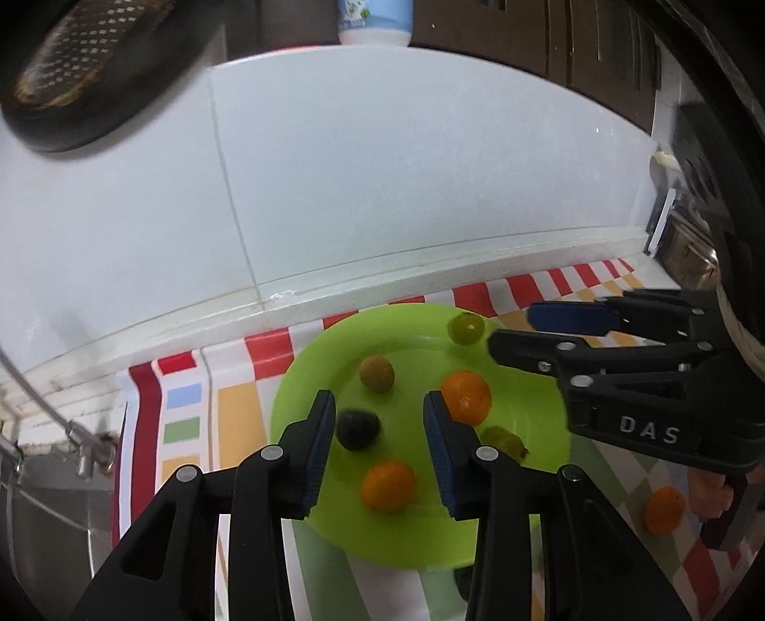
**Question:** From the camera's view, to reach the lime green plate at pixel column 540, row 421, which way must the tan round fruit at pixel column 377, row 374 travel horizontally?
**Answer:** right

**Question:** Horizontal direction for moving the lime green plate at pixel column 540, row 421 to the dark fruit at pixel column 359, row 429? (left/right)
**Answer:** left

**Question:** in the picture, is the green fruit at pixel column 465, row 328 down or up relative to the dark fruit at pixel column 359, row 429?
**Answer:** up

